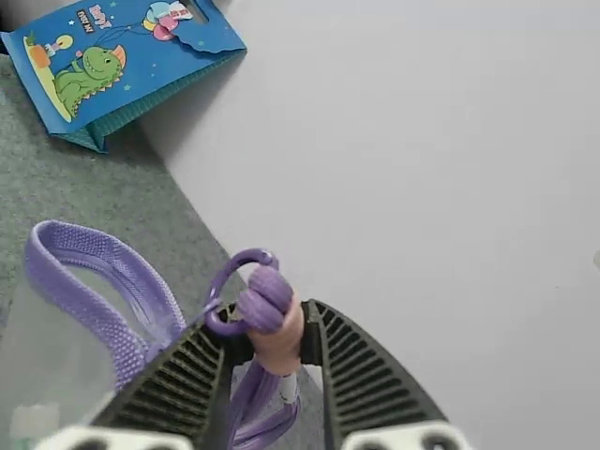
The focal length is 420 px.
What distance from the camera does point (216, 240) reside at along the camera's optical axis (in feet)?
2.00

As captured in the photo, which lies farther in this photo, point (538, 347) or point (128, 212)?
point (128, 212)

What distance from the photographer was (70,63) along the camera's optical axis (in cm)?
54.8

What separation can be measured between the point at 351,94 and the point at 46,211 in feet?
1.20

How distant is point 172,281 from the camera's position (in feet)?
1.65

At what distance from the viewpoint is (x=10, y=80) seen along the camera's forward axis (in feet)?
1.82

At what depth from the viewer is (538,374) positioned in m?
0.43

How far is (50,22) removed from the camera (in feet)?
1.87

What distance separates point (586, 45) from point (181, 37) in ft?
1.53

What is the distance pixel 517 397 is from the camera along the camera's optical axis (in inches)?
17.40

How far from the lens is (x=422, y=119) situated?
18.65 inches

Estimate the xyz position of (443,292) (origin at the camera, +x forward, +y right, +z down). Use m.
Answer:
(0.471, 0.149, 0.074)

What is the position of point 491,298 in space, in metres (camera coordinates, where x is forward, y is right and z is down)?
(0.449, 0.193, 0.077)

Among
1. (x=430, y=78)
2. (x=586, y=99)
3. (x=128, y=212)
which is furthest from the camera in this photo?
(x=128, y=212)

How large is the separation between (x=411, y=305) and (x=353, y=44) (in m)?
0.32

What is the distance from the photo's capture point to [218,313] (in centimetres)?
11.1

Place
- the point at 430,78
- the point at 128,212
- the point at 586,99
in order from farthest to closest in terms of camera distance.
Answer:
the point at 128,212 → the point at 430,78 → the point at 586,99

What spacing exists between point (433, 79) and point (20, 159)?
46.9 cm

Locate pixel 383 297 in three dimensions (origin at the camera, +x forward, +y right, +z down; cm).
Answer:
(50.3, 8.8, 8.6)

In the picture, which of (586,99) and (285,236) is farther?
(285,236)

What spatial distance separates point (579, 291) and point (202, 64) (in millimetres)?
507

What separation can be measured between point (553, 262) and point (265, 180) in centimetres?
35.0

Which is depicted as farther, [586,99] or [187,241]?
[187,241]
